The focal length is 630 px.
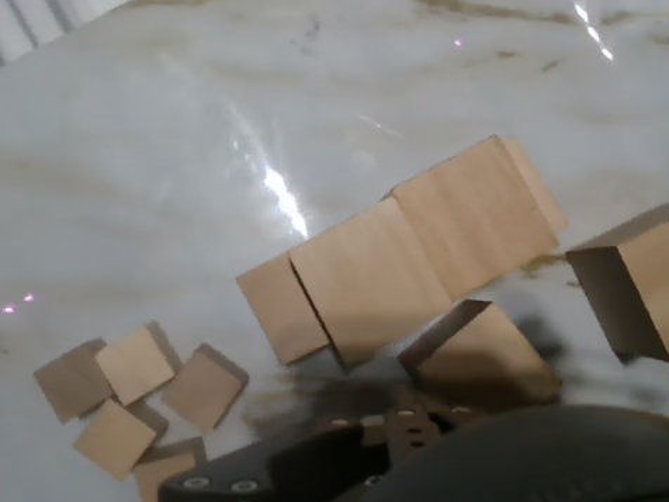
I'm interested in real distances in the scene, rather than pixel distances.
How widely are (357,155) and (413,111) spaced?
3.9cm

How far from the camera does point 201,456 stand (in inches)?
12.56

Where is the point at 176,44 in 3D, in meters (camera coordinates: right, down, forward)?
(-0.086, -0.112, 0.344)

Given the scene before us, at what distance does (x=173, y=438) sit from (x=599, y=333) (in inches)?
9.28

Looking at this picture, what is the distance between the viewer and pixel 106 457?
0.304m

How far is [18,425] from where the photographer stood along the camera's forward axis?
32.9 cm

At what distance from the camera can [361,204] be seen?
0.348 metres

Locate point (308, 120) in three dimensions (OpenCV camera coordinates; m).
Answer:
(-0.014, -0.071, 0.347)

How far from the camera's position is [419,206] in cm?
25.1

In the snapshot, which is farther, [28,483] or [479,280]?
[28,483]

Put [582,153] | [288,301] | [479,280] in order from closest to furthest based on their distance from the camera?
[479,280] → [288,301] → [582,153]

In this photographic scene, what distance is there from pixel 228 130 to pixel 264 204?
1.78 inches

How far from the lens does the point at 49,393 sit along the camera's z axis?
0.304 m

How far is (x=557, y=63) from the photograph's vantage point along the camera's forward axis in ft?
1.177

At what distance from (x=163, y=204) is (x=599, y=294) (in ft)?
0.767

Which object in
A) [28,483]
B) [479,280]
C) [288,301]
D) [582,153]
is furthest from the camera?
[582,153]

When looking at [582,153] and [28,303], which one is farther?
[582,153]

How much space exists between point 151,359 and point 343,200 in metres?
0.131

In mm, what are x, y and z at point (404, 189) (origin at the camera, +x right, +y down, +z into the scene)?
(27, -24, 251)

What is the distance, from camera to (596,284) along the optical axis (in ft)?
1.101

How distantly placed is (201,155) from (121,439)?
152mm

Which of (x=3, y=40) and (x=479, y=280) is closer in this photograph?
(x=479, y=280)

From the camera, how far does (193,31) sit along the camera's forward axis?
34.4cm
